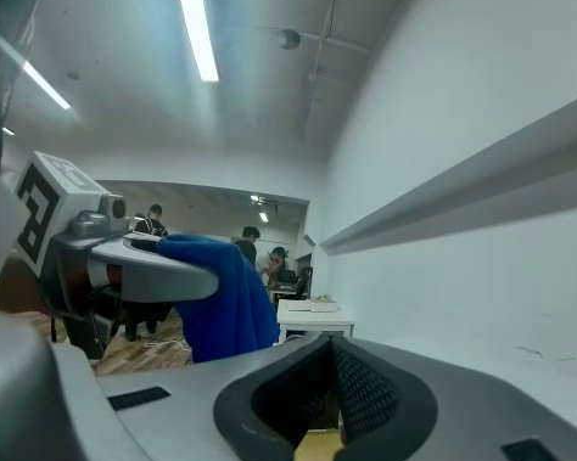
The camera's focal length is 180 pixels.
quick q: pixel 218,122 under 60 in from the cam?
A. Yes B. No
B. No
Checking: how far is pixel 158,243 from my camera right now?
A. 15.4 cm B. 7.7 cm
A. 15.4 cm
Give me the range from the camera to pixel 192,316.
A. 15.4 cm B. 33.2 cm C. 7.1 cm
A. 15.4 cm
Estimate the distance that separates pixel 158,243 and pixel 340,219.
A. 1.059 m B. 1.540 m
B. 1.540 m
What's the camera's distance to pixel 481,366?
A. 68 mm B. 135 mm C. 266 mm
C. 266 mm
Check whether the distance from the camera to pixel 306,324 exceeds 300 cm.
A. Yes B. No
B. No
